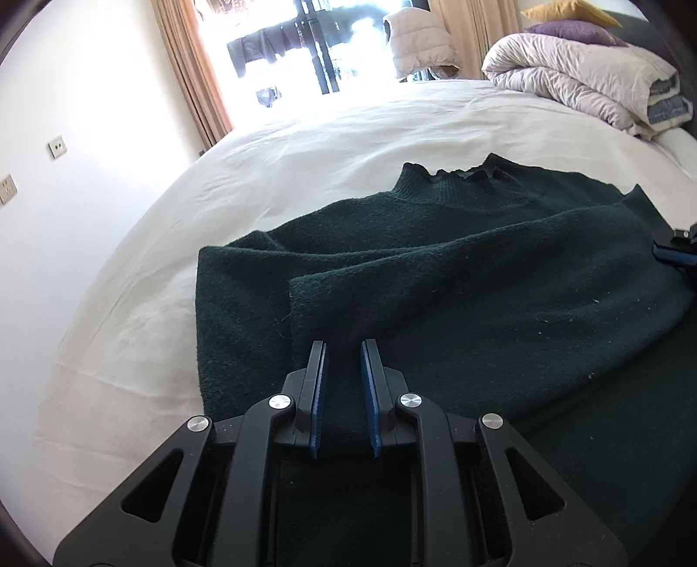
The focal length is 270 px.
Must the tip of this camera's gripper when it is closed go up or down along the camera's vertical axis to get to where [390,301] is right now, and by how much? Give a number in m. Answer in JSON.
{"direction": "up", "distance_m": 0.026}

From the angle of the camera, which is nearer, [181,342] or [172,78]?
[181,342]

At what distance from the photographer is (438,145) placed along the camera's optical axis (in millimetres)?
329

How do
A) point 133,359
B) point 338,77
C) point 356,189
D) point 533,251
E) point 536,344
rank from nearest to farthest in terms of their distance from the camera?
point 536,344 → point 533,251 → point 133,359 → point 356,189 → point 338,77

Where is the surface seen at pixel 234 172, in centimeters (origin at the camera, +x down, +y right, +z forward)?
(-18.9, -18.7, 41.8)

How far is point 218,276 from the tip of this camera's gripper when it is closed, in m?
0.084

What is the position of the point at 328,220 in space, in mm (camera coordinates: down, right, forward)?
(-43, -9, 186)

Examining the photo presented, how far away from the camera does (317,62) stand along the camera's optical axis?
1.679 meters

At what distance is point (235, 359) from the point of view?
11.5 cm

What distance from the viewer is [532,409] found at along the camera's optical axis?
0.077 metres

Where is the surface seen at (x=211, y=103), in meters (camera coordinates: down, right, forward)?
(-1.405, -1.025, 1.607)

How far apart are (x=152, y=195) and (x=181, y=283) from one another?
4.954 ft

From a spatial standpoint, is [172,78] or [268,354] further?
[172,78]

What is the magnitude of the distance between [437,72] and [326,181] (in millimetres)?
1991

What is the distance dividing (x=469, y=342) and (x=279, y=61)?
11.764 feet

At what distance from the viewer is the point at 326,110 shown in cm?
71.0

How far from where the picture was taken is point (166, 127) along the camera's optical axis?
135.3 cm

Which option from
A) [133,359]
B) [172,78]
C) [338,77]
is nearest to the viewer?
[133,359]

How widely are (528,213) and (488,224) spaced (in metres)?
0.042

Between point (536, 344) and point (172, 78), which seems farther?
point (172, 78)

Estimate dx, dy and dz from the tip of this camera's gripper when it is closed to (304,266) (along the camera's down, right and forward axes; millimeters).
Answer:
(-43, -20, 16)

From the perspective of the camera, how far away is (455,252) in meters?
0.128

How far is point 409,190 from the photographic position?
20.6 cm

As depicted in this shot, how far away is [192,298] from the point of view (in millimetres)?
195

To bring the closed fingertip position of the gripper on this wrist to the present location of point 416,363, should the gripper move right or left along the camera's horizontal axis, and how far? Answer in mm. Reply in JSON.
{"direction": "right", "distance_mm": 32}

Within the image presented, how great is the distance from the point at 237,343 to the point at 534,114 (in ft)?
2.447

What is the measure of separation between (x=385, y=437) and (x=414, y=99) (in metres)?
0.829
